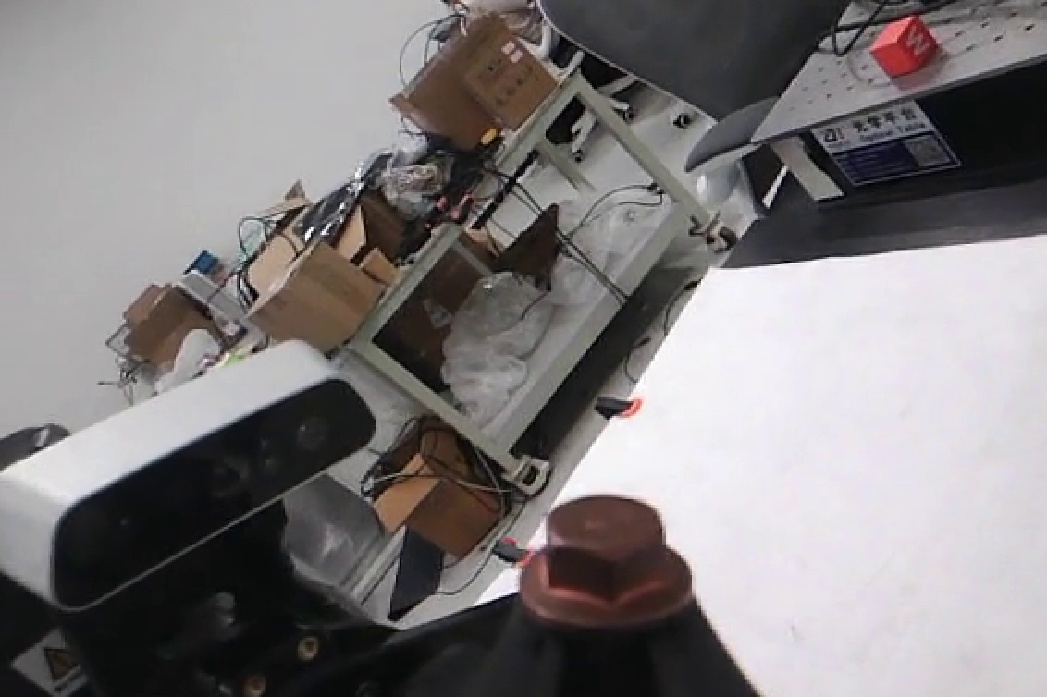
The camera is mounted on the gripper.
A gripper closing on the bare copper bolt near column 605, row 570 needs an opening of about 0.02 m.
